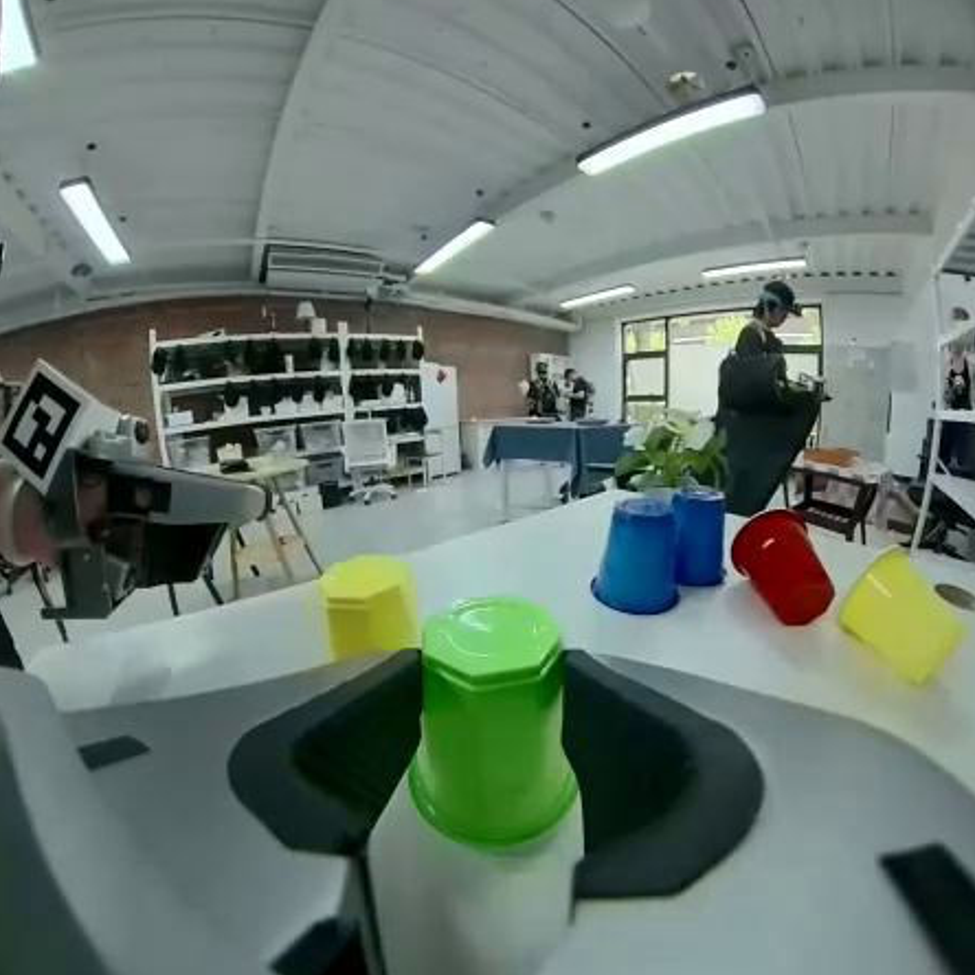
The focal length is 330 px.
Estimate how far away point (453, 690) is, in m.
0.086
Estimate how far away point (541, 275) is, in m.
4.326
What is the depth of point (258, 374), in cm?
296.8
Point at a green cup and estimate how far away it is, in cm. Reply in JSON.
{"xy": [490, 771], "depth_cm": 8.5}
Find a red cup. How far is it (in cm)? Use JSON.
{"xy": [774, 547], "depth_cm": 21.5}
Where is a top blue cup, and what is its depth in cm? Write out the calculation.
Location: (635, 567)
Edge pixels: (604, 556), (673, 556)
Apparent size = 673 - 604 = 69 px
Physical size ≈ 5.2 cm
Distance = focal length × physical size / apparent size = 330 × 5.2 / 69 = 24.9 cm
